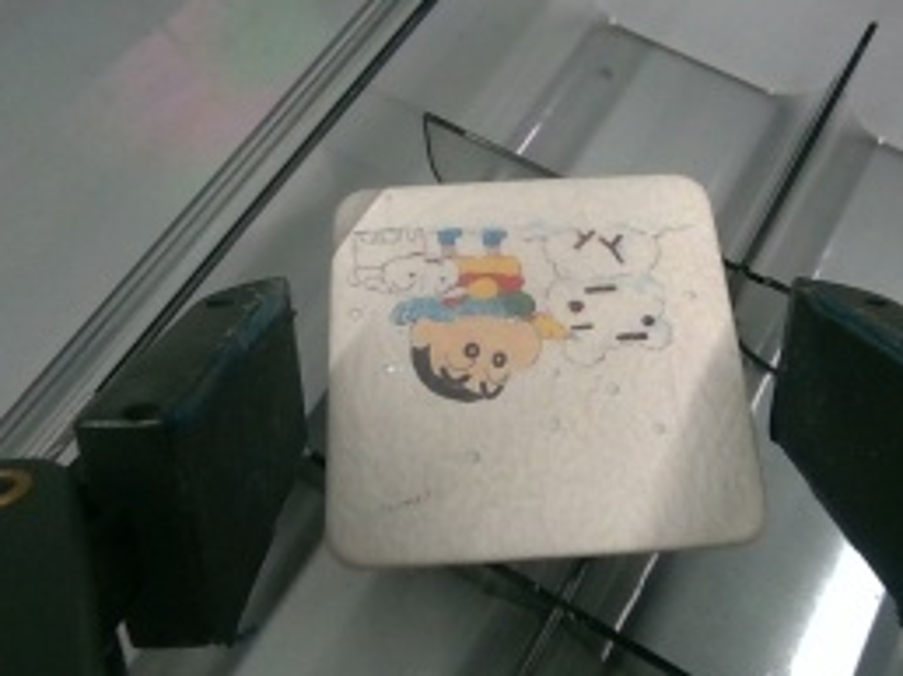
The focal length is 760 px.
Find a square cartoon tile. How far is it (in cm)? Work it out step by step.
Position in the image: (537, 366)
Opposite edges: (332, 380), (741, 357)
Size in pixels = √((741 - 332)² + (380 - 357)²) = 410 px
Physical size ≈ 5.3 cm
Distance = focal length · physical size / size in pixels = 760 · 5.3 / 410 = 9.8 cm
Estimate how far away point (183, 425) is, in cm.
6.4
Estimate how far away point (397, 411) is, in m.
0.096
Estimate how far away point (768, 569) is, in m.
0.127
